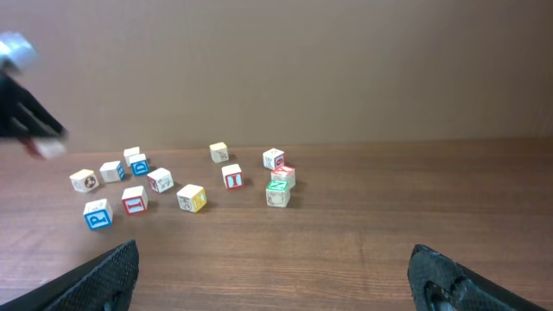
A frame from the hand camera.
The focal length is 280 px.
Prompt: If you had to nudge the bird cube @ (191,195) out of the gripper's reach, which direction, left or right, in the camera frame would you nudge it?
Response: left

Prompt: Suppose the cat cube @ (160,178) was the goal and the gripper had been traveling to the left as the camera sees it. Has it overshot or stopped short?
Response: stopped short

